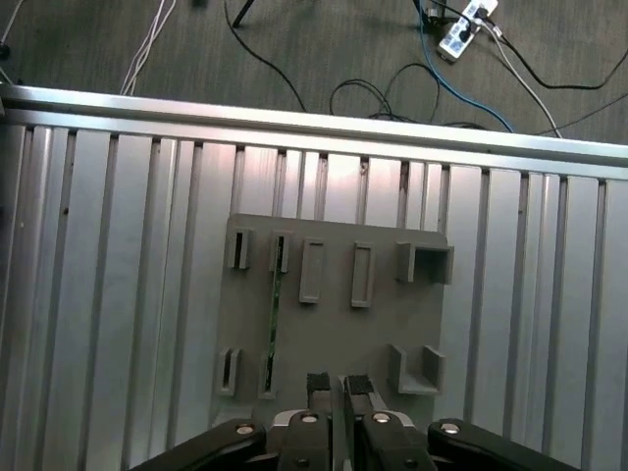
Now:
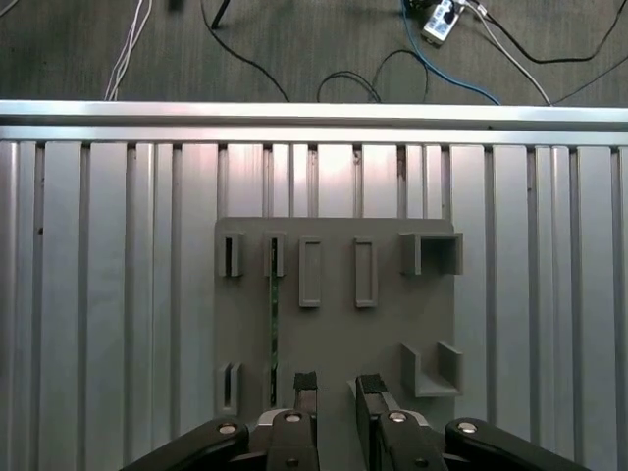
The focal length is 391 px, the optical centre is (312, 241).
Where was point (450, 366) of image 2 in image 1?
[433, 368]
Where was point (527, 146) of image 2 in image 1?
[521, 172]
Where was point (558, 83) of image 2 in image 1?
[566, 109]
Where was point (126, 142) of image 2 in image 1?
[151, 136]
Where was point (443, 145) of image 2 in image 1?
[444, 164]
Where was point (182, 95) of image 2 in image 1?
[198, 89]
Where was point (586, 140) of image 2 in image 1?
[577, 171]
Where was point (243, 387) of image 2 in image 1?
[241, 371]
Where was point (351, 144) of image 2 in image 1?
[359, 156]
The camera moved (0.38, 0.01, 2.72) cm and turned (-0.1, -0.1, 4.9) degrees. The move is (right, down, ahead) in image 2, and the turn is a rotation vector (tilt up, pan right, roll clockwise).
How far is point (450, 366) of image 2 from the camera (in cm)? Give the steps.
Same point in image 1: (433, 368)
Lens distortion: small
Corrected for the turn = (433, 368) rotated by (0.1, 0.1, -4.9) degrees = (444, 356)
Shift in y = 356 - 366 = -10 px
Pixels from centre = 356 - 241 = 115 px
Depth = (focal length * move down - pixels from centre * move ahead) / shift = (391 * 0.01 - 115 * 2.72) / (-10) = (3.91 - 312.8) / (-10) = -308.89 / (-10) = 30.9 cm
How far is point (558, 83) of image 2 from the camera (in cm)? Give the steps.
Same point in image 1: (566, 109)
Lens distortion: small
Corrected for the turn = (566, 109) rotated by (0.1, 0.1, -4.9) degrees = (555, 87)
Shift in y = 87 - 83 = 4 px, too small to triangulate
Estimated depth: about 123.0 cm
